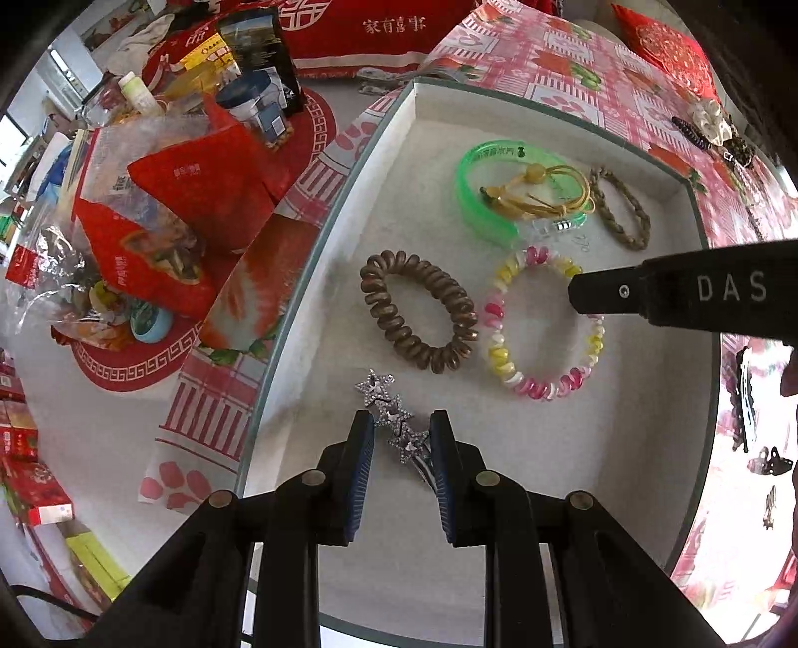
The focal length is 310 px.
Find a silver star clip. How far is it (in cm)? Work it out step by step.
Position in the image: (372, 388)
Edge pixels: (358, 391), (393, 380)
Size in the image = √((393 - 358)² + (391 - 380)²) = 37 px
Real size ≈ 1.6 cm
Depth = focal length × real size / size in the image = 310 × 1.6 / 37 = 13.4 cm
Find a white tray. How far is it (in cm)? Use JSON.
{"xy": [630, 439], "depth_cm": 12.1}
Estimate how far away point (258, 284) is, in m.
0.14
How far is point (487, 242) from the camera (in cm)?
14.6
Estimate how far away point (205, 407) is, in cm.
12.2
